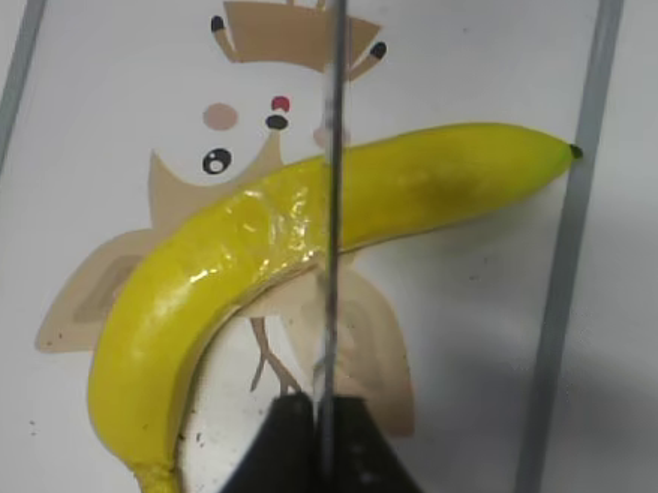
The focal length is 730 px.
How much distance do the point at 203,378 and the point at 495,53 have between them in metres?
0.153

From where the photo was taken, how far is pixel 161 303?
0.757 ft

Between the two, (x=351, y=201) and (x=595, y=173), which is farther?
(x=595, y=173)

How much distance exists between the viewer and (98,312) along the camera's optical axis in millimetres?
267

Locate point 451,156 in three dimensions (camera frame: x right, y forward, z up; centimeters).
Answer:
(3.8, 23.1, 2.8)

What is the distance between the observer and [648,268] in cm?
25.0

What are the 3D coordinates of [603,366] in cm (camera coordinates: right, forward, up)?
(9.1, 24.9, -4.0)

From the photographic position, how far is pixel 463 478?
0.810 ft

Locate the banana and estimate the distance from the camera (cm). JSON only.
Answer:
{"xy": [273, 243], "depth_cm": 23.1}

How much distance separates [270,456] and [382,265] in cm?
16.5

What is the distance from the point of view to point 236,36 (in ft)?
0.889

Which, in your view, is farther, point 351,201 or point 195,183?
point 195,183

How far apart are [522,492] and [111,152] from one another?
0.615 ft

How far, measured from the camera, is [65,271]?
0.883 ft

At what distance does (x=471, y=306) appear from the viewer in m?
0.252

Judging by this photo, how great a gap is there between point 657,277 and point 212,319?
148 mm

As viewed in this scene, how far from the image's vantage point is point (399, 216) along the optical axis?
0.228m

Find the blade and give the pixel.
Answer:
[331,177]
